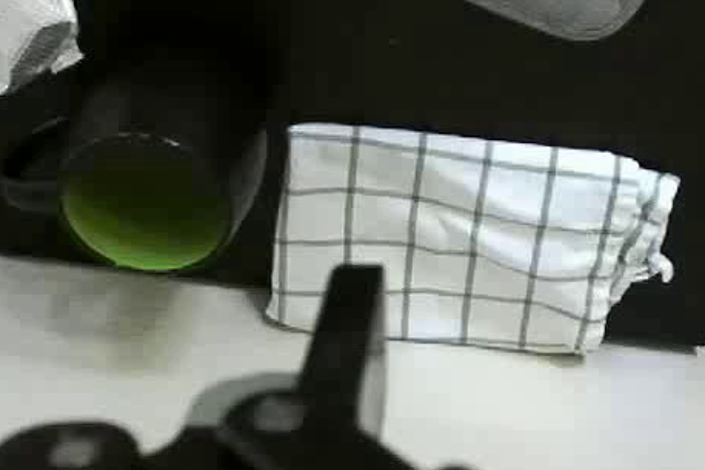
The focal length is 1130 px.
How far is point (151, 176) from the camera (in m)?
0.547
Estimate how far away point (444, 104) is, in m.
0.652
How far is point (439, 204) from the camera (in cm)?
67.2
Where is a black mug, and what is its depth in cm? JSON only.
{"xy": [137, 170], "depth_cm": 54.5}
